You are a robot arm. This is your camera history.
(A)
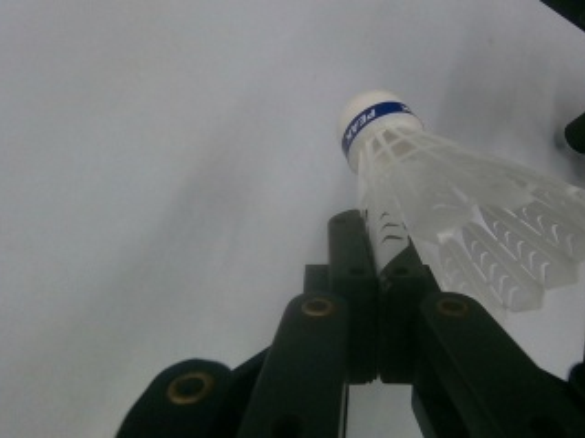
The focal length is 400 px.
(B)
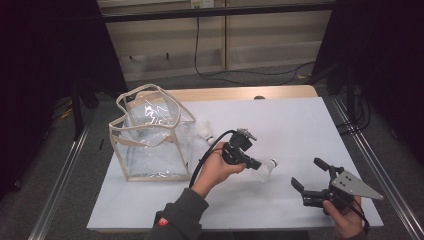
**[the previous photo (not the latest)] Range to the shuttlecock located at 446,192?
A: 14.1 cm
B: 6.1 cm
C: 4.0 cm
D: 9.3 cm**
D

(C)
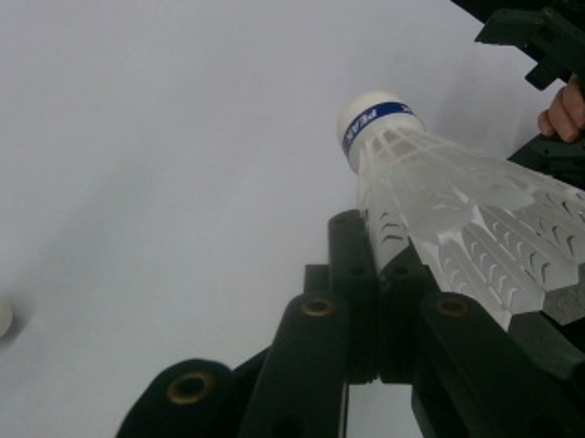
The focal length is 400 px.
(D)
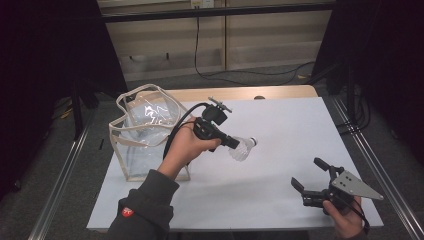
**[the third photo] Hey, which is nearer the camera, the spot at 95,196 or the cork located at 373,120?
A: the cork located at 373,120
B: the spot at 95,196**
A

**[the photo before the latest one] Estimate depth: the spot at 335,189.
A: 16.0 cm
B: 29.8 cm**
B

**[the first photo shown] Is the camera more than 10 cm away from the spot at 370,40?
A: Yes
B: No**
A

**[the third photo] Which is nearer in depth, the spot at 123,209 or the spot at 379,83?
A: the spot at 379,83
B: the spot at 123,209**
B

